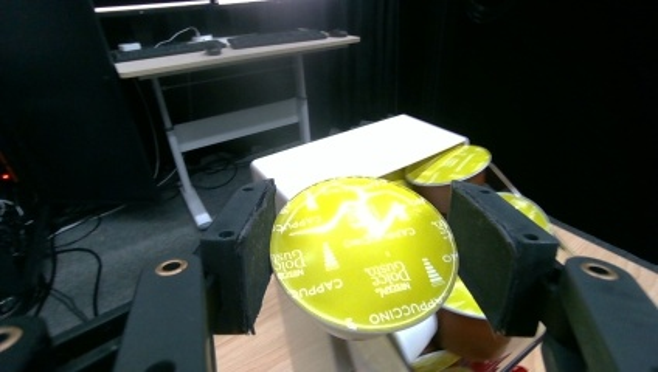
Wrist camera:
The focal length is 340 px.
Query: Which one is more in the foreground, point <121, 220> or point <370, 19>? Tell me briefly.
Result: Point <121, 220> is closest.
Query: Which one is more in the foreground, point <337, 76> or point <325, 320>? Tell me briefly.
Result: Point <325, 320> is closest.
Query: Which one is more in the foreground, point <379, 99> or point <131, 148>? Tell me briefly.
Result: Point <131, 148> is closest.
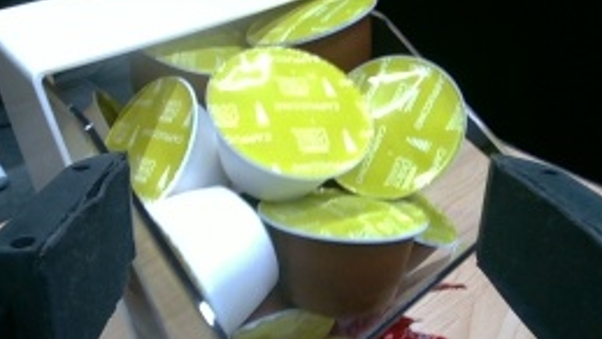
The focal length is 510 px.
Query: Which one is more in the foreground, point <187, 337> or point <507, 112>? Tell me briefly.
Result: Point <187, 337> is closest.
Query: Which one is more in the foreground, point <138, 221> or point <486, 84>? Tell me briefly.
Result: Point <138, 221> is closest.
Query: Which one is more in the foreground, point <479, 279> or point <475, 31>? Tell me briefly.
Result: Point <479, 279> is closest.
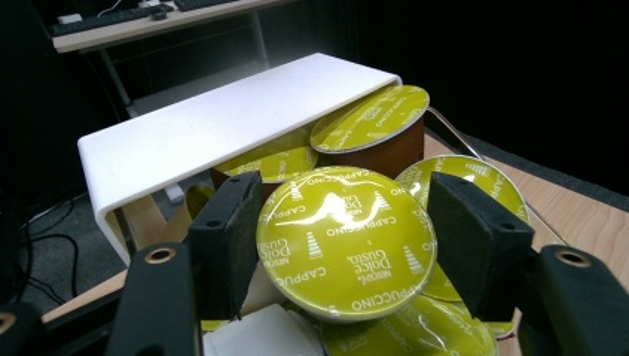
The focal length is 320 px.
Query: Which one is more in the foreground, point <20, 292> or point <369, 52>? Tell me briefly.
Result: Point <20, 292> is closest.
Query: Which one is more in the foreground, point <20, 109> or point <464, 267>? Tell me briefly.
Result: Point <464, 267> is closest.
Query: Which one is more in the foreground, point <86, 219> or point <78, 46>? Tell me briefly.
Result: Point <78, 46> is closest.
